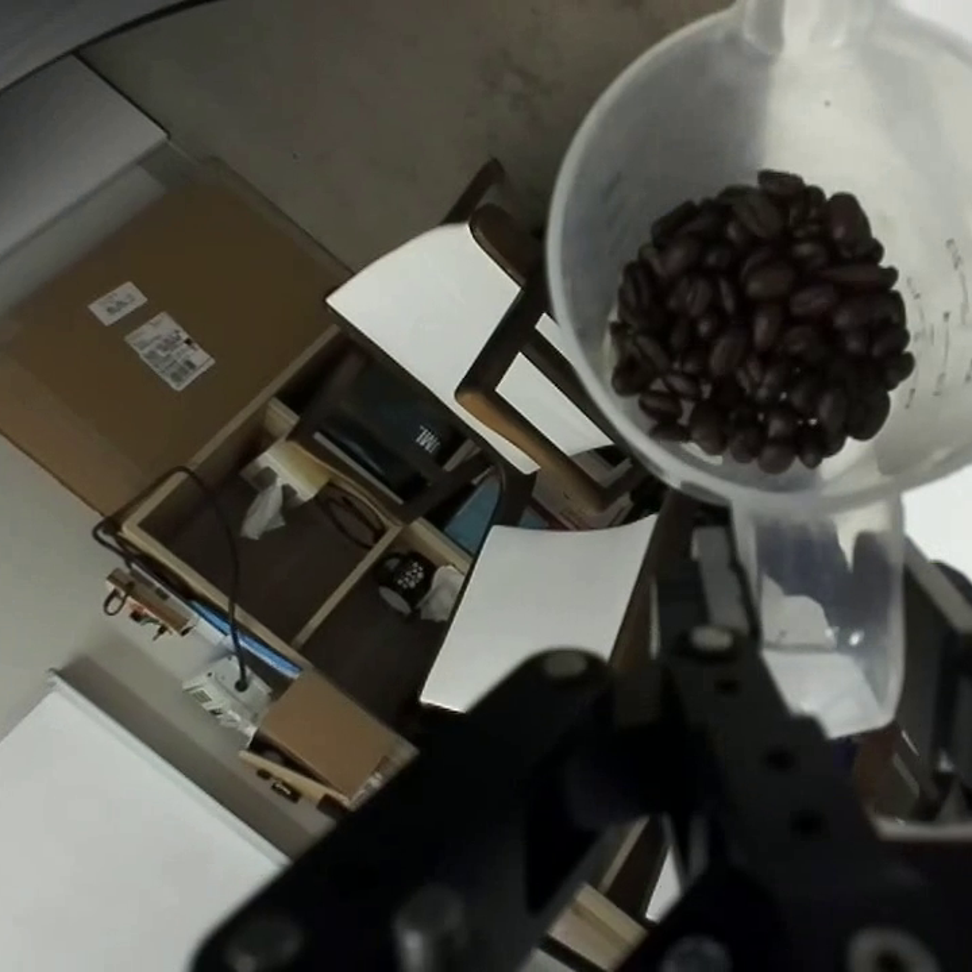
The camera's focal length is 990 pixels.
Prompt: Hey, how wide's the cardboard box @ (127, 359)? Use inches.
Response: For the cardboard box @ (127, 359), the width is 20.4 inches.

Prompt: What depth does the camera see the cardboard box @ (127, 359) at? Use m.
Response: Along the camera's viewing axis, the cardboard box @ (127, 359) is 2.277 metres out.

